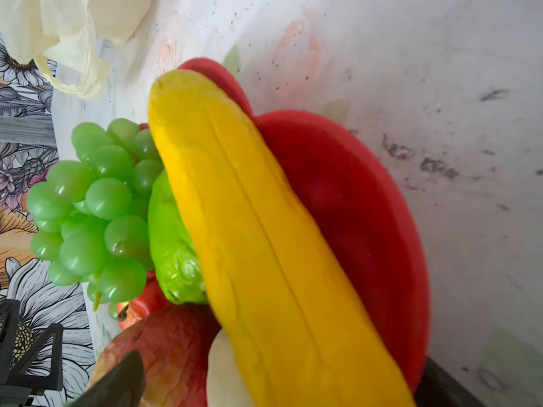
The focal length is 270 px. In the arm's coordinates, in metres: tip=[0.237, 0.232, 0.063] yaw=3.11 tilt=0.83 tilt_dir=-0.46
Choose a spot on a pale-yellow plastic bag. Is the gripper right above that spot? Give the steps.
Pale-yellow plastic bag: at (55, 4)
Where the gripper would land: (349, 311)
Error right in the image ≈ -0.171 m
Error up in the image ≈ 0.163 m
Image right, in the arm's axes = (cos(yaw), sin(yaw)) = (cos(3.11), sin(3.11)) = (-1.000, 0.032)
Image up, in the arm's axes = (-sin(yaw), cos(yaw)) = (-0.032, -1.000)
Move = error right × image right + error up × image up = -0.171 × (-1.000, 0.032) + 0.163 × (-0.032, -1.000) = (0.166, -0.168) m
Target = tip + move = (0.237, 0.232) + (0.166, -0.168) = (0.403, 0.064) m
Length of the move = √(0.166² + (-0.168)²) = 0.236 m
Lined up (within 0.02 m)? 0.236 ≥ 0.02, so no
